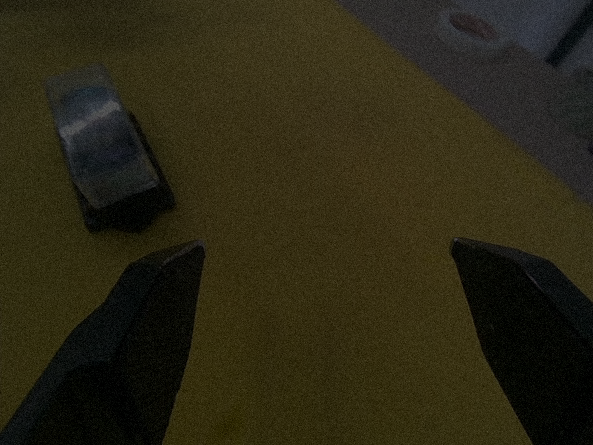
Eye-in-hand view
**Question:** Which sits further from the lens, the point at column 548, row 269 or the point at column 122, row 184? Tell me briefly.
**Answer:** The point at column 122, row 184.

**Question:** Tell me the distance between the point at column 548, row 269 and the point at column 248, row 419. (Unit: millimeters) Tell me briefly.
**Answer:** Around 140mm, point to point.

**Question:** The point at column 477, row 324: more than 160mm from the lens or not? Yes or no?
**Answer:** no

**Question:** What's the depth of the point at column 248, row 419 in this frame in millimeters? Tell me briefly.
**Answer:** Roughly 163mm.

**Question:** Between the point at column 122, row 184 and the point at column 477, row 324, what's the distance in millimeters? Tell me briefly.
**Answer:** Straight line: 180mm.

